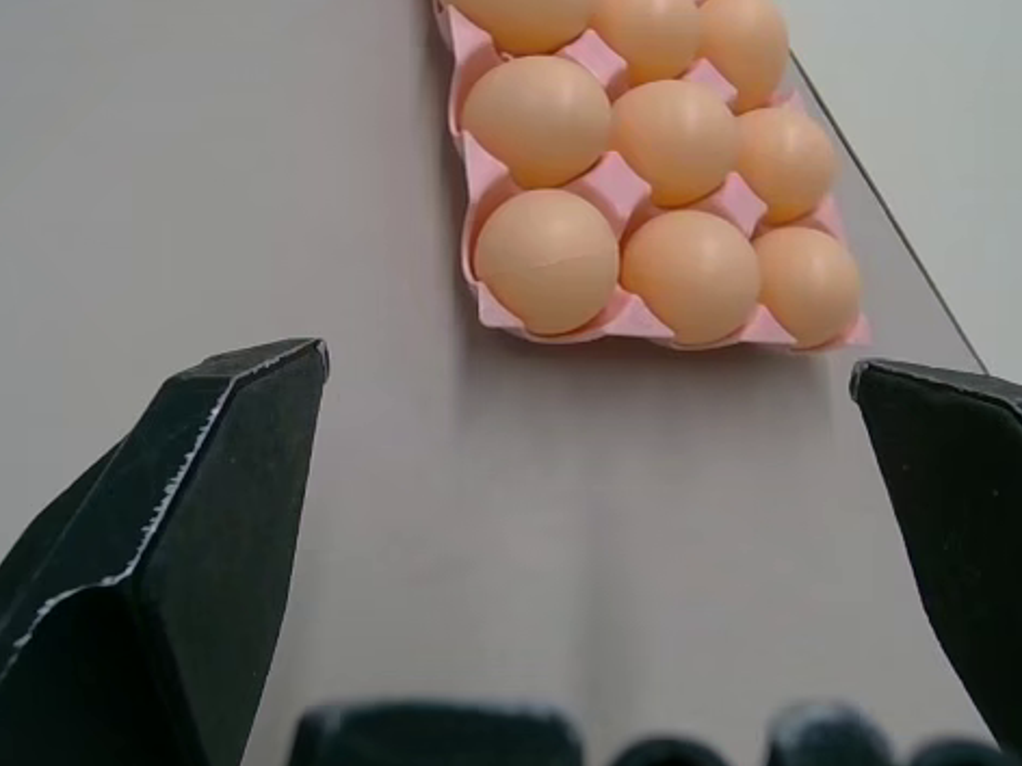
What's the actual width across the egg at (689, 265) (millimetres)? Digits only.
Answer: 39
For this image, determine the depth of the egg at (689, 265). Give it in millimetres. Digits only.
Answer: 233
